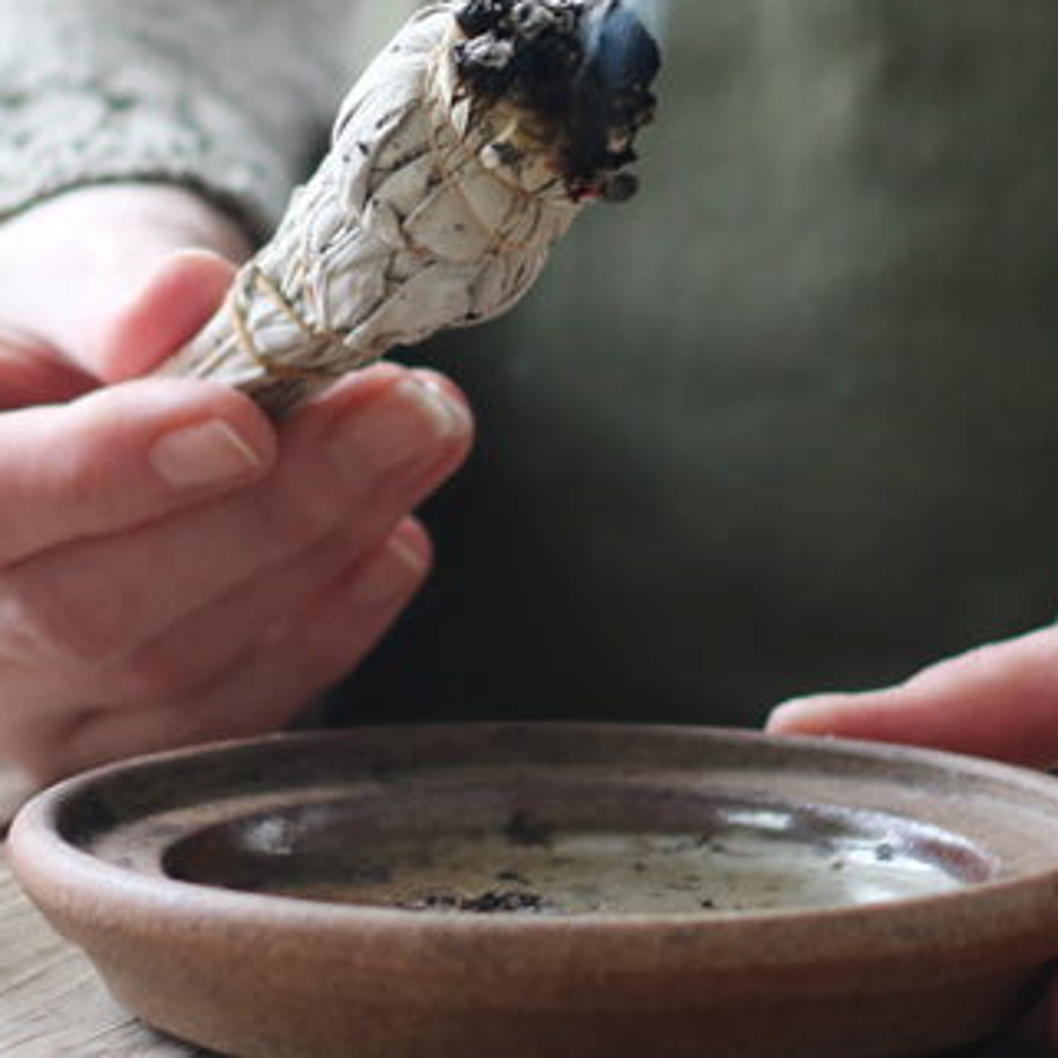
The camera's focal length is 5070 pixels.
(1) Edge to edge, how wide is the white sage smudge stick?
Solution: Around 3.7 centimeters.
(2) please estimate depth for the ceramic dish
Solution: Around 71.0 centimeters.
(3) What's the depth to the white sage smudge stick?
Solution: Around 71.0 centimeters.
